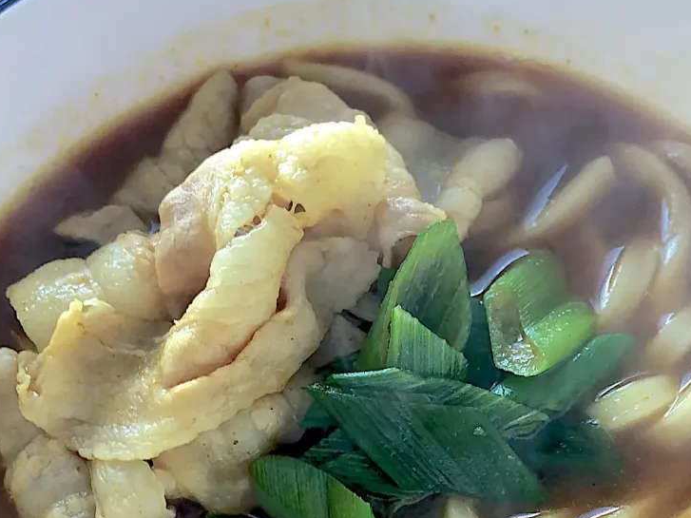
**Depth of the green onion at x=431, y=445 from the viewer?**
294 mm.

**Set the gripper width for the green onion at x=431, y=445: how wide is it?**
23 mm.

